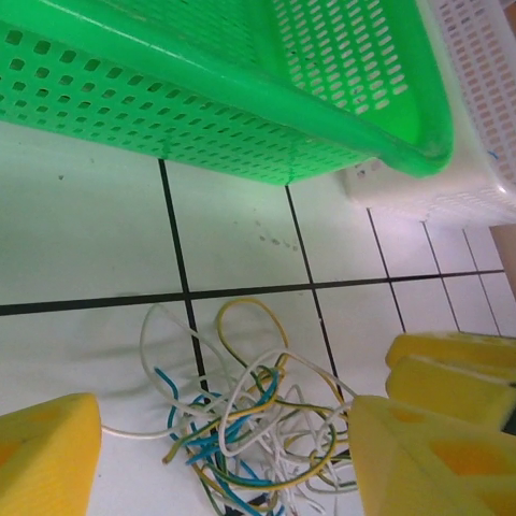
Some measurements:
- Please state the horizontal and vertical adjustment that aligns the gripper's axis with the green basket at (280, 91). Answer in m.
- It's 0.018 meters right and 0.060 meters up in the gripper's frame.
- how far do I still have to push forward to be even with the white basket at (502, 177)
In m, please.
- 0.168 meters forward.
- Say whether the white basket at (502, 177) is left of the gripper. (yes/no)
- No.
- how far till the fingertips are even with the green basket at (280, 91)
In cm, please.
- Looks like 7.5 centimeters.
